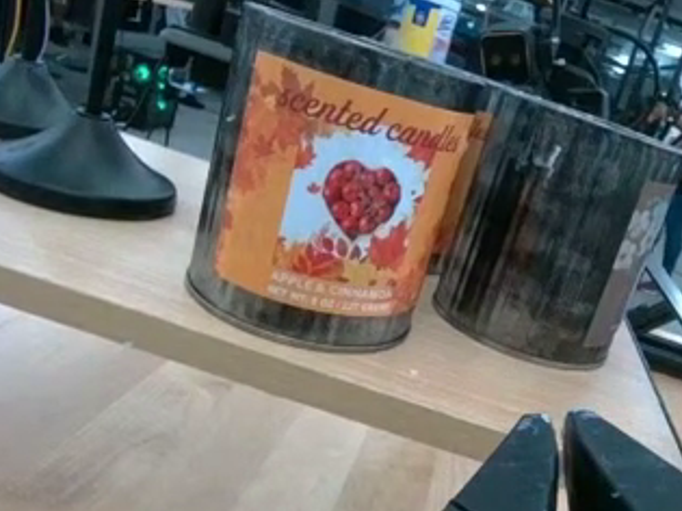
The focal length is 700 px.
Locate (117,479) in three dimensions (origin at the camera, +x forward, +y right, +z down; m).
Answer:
(0.370, -0.109, 0.113)

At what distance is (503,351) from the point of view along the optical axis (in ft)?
0.832

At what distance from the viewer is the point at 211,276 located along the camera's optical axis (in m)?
0.223

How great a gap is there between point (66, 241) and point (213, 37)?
100.4 centimetres

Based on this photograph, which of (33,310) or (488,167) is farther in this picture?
(488,167)

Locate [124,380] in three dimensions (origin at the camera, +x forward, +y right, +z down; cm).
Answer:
(45.9, -12.9, 7.7)

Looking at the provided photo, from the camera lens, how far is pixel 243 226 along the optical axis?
0.213 metres

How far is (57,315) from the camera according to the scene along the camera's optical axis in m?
0.218

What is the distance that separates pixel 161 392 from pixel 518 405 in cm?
29.3

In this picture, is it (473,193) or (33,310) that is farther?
(473,193)

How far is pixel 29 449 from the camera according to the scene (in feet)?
1.243

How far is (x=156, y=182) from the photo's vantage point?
306 millimetres

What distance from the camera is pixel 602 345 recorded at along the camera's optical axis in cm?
26.2

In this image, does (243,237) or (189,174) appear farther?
(189,174)

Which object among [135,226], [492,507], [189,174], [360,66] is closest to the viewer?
[492,507]

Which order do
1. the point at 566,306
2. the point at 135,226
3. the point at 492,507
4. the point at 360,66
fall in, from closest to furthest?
the point at 492,507 < the point at 360,66 < the point at 566,306 < the point at 135,226

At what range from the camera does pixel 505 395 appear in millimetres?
221

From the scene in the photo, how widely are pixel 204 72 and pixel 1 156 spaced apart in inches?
37.25

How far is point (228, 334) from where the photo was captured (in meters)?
0.213

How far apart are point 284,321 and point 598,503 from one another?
144mm

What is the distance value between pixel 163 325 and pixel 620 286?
0.158 m

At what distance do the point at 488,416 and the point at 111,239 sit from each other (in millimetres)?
144

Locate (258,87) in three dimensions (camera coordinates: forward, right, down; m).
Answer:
(0.204, -0.021, -0.045)
